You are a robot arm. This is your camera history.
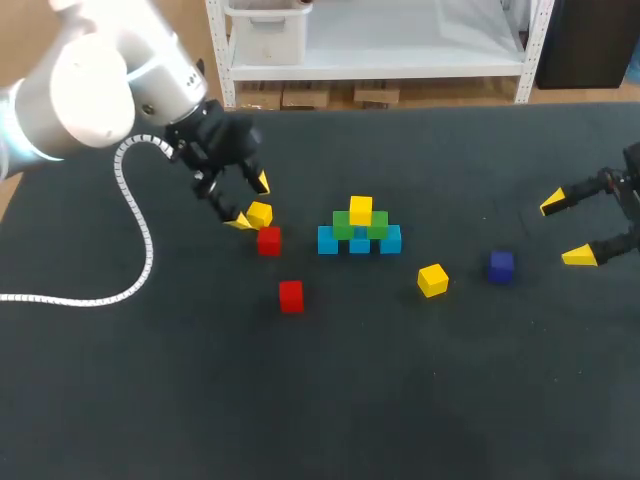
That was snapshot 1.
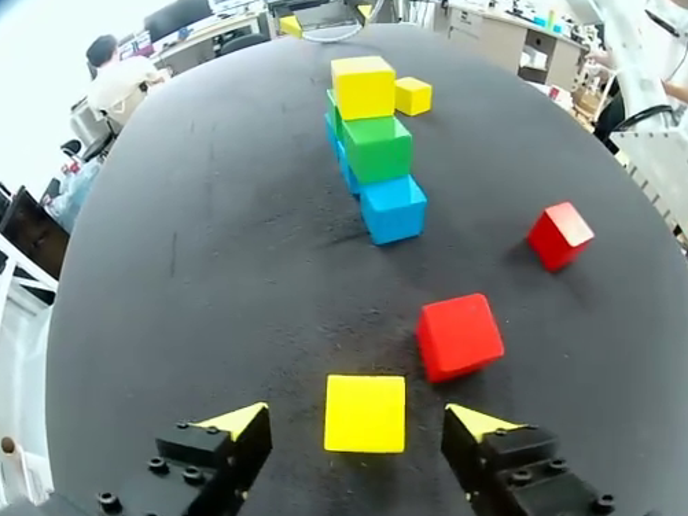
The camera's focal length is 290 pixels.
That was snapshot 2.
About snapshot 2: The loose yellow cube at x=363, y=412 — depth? 10.6 cm.
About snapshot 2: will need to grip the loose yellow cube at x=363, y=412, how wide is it Probably around 3.1 cm.
